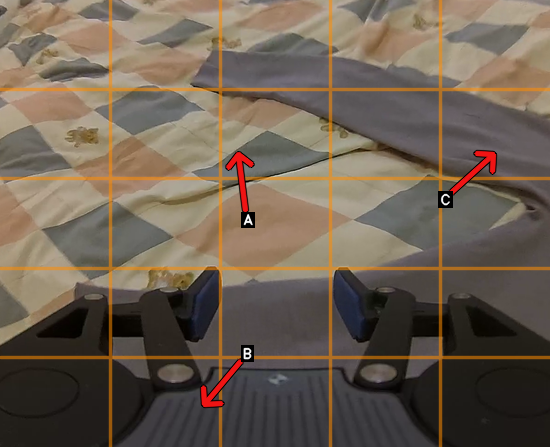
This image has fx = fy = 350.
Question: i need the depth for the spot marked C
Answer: About 0.416 m.

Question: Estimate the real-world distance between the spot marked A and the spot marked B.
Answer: About 0.482 m.

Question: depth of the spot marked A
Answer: About 0.516 m.

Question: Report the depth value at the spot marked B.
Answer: About 0.055 m.

